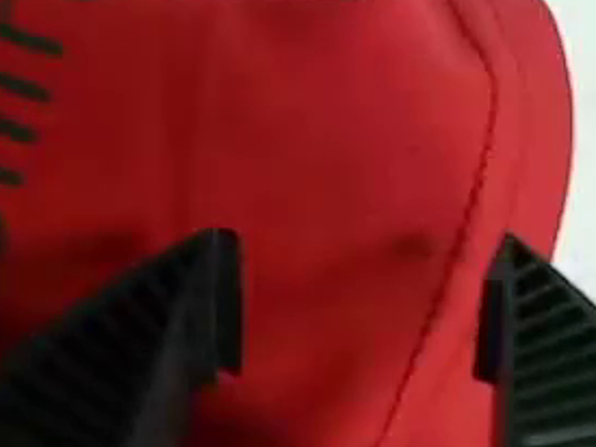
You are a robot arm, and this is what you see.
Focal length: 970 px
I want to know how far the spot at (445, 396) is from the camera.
Around 15.2 cm.
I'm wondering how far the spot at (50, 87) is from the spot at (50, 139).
Around 0.8 cm.
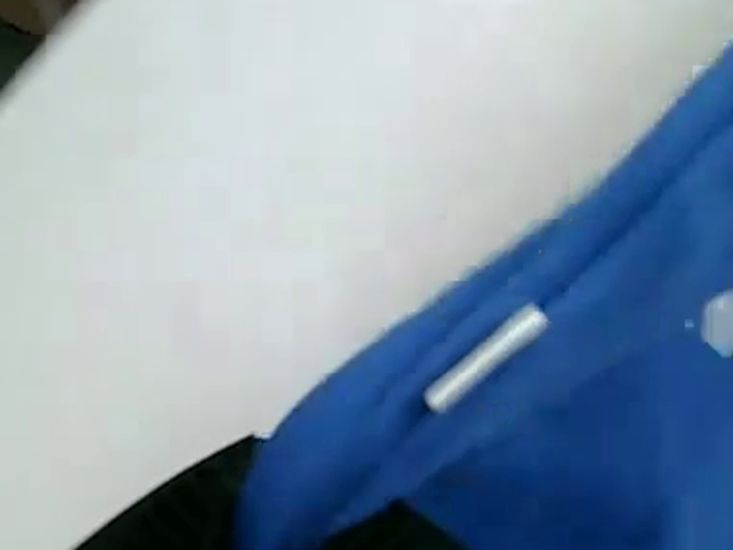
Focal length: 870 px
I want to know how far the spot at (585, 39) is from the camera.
Around 33.9 cm.
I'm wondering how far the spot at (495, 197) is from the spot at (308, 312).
Around 9.5 cm.
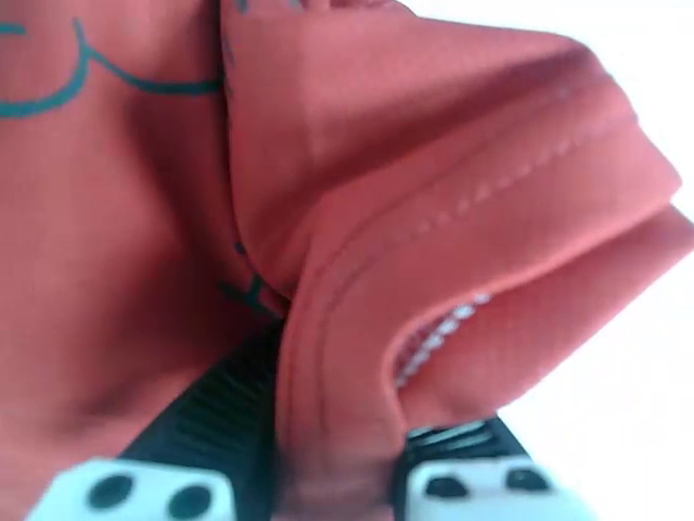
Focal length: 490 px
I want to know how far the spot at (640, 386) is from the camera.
Around 24.6 cm.
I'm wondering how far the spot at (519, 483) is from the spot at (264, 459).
Around 4.5 cm.
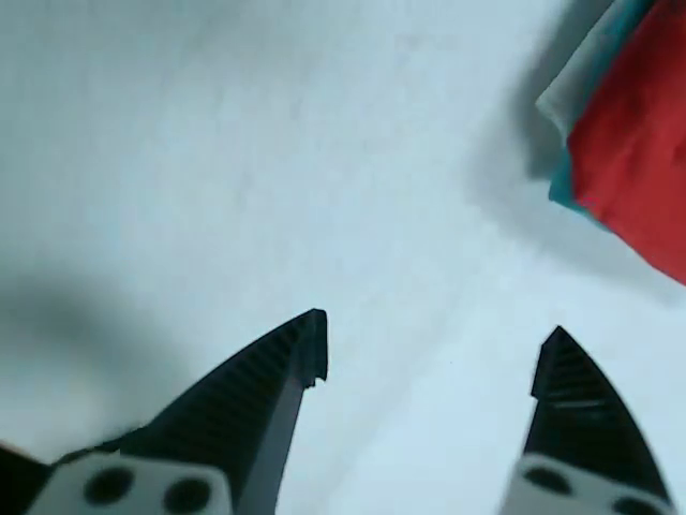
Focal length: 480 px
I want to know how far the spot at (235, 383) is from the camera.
Around 10.2 cm.
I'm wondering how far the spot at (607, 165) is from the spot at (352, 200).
Around 11.6 cm.
